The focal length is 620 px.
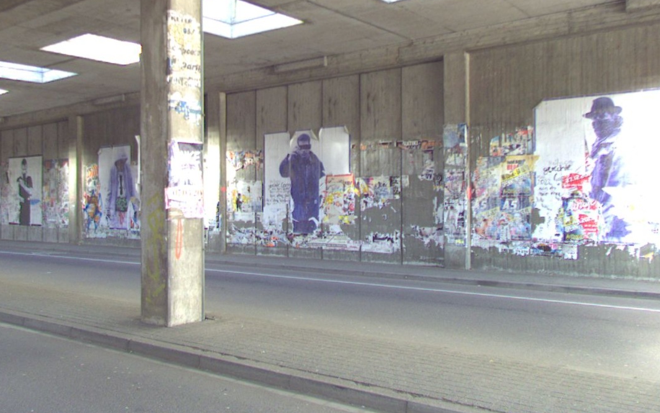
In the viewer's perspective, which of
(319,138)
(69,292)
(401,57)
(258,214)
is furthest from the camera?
(258,214)

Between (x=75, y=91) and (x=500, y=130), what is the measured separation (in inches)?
499

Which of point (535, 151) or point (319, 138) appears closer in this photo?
point (535, 151)

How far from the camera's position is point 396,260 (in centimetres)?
1448

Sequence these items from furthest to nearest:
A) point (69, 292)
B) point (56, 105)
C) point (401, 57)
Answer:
point (56, 105)
point (401, 57)
point (69, 292)

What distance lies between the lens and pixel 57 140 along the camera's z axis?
2215 cm

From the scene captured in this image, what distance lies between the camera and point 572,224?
40.6ft

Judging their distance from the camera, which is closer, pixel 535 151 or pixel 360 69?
pixel 535 151

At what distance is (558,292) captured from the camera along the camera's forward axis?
11275 millimetres

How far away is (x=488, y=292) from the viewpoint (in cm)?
1087

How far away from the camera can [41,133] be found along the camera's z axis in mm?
22745

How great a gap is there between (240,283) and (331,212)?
171 inches

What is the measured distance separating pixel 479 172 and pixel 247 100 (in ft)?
22.3

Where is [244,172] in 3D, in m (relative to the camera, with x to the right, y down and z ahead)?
(-2.41, -0.90, 16.98)

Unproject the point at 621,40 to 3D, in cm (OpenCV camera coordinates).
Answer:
(520, -293, 1185)

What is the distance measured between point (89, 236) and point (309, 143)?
387 inches

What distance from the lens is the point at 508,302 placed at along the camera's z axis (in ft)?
31.7

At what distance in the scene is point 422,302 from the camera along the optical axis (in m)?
9.44

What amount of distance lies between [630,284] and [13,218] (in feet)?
72.3

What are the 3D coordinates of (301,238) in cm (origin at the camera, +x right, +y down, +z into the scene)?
(-76, 81, 1593)

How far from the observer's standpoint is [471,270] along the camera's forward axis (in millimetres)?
13312

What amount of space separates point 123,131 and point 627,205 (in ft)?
48.3
